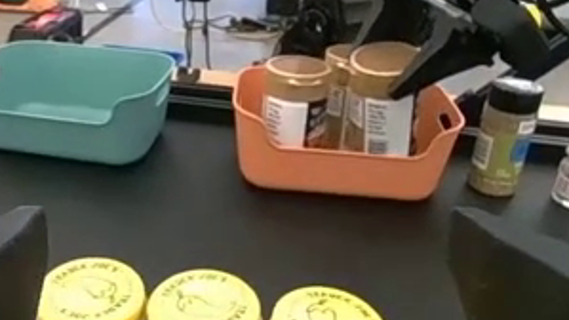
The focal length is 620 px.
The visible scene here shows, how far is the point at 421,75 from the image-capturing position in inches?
20.30

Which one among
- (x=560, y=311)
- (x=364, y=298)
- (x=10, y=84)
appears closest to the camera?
(x=560, y=311)

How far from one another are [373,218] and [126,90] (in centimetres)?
30.9

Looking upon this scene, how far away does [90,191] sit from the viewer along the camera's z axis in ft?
1.808

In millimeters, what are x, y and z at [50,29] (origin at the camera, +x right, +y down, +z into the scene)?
(-1007, -561, 2524)

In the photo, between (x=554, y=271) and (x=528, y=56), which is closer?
(x=554, y=271)

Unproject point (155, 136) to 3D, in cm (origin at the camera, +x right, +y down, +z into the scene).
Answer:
(-13.6, -2.5, 63.3)

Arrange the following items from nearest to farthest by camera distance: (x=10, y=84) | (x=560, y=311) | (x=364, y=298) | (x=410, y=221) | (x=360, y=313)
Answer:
(x=560, y=311)
(x=360, y=313)
(x=364, y=298)
(x=410, y=221)
(x=10, y=84)

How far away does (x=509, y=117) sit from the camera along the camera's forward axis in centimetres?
58.6

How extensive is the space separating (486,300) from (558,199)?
56.1 cm

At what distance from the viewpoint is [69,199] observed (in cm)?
53.7

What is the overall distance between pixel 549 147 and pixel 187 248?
423mm

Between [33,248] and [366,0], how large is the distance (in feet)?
1.773

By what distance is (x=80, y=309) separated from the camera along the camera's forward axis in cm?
25.6

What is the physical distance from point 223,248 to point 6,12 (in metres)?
4.122

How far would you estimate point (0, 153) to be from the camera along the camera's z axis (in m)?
0.598

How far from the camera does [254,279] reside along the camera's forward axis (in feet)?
1.533

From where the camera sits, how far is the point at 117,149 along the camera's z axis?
1.919 ft

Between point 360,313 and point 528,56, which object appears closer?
point 360,313

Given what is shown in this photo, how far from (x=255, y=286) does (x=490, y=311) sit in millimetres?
369

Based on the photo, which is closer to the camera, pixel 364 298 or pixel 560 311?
pixel 560 311

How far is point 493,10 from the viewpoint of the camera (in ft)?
1.531

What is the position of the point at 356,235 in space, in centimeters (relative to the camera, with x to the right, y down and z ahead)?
(5.8, 6.2, 53.5)
